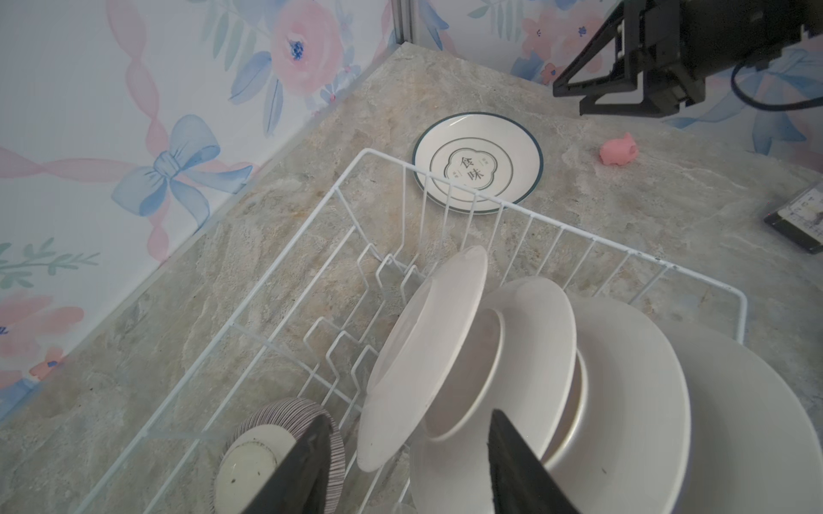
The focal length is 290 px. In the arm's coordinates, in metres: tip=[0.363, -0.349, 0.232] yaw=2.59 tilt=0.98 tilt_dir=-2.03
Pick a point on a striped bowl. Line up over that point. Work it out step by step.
Striped bowl: pixel (275, 440)
Spot straight below the gripper: (418, 431)
Error right in the picture ≈ -0.119 m
Error up in the picture ≈ -0.004 m
Picture right, in the arm's axes = (cos(yaw), sin(yaw)) = (cos(2.59), sin(2.59)) = (-0.852, 0.524)
Picture up, in the arm's axes = (-sin(yaw), cos(yaw)) = (-0.524, -0.852)
Move = error right * picture right + error up * picture up = -0.119 * (-0.852, 0.524) + (-0.004) * (-0.524, -0.852) = (0.103, -0.059) m
Goal = tip + move = (0.363, -0.349) + (0.103, -0.059) = (0.466, -0.408) m
Distance to move = sqrt(0.103^2 + (-0.059)^2) = 0.119 m
Lined up to begin with (within 0.02 m)? 0.119 >= 0.02, so no
